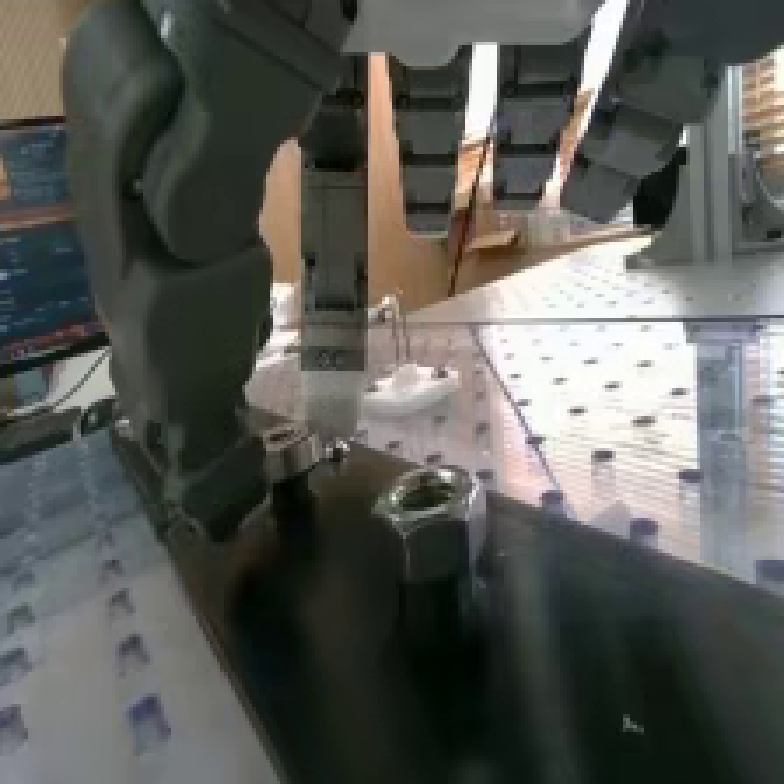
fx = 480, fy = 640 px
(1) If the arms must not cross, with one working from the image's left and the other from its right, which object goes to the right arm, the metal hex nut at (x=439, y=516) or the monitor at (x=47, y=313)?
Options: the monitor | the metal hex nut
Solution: the metal hex nut
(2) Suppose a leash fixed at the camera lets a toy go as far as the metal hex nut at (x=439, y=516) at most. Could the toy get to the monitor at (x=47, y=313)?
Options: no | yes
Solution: no
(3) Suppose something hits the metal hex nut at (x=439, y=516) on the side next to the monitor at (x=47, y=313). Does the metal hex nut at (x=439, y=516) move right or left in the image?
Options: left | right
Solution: right
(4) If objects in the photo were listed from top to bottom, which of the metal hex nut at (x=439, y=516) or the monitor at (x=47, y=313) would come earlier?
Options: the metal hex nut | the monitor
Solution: the monitor
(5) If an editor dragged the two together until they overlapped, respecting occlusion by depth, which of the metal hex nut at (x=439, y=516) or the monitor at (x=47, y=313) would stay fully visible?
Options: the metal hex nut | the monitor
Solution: the metal hex nut
